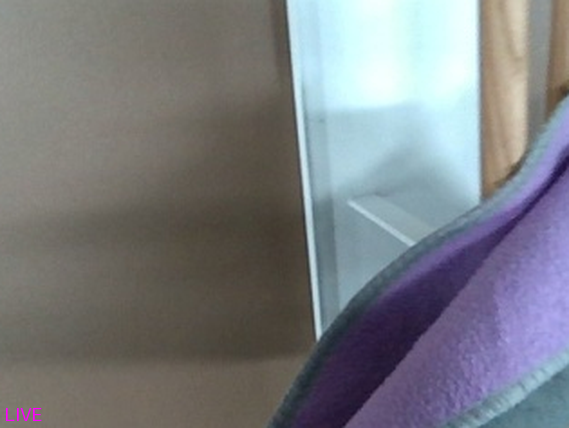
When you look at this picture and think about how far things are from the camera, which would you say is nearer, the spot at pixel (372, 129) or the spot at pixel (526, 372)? The spot at pixel (526, 372), it seems.
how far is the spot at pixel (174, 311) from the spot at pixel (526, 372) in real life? Straight line: 0.23 m.
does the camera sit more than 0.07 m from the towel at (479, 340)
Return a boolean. True
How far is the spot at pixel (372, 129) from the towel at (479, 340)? Looks like 0.21 m.
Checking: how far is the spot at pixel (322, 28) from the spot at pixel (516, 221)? Straight line: 0.16 m.
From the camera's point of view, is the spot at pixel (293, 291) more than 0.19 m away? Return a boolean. True
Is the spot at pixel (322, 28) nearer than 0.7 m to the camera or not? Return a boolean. True
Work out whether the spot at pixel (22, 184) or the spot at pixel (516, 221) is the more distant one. The spot at pixel (22, 184) is further.
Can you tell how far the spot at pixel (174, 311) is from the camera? I'd say 0.36 m.
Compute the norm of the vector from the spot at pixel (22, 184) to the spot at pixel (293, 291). I get 0.15 m.
